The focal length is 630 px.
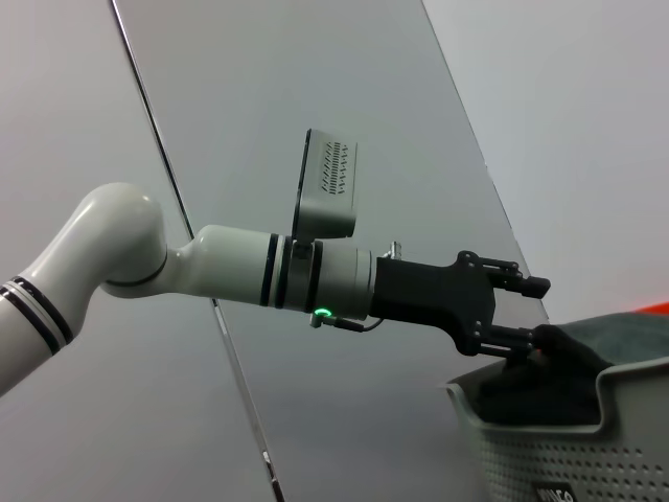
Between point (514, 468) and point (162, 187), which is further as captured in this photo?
point (162, 187)

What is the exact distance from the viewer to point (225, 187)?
0.76m

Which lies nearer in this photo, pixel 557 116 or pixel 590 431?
pixel 590 431

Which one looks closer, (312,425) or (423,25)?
(312,425)

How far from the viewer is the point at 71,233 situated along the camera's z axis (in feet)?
1.38

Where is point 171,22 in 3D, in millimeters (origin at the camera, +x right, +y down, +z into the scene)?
(-210, -285, 790)

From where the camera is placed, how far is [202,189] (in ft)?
2.49

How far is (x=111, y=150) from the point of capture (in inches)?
29.38

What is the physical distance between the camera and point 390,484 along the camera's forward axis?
2.389 ft

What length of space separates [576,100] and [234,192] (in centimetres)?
40.5

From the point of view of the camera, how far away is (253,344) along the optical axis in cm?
73.3

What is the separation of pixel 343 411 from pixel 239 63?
17.60 inches

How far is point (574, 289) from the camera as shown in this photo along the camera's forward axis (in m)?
0.78

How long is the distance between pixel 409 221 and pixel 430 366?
18.5 cm

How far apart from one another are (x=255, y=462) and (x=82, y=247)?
1.250 feet

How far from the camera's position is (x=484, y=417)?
555mm

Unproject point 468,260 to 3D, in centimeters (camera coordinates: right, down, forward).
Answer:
(10.2, 0.6, 50.9)
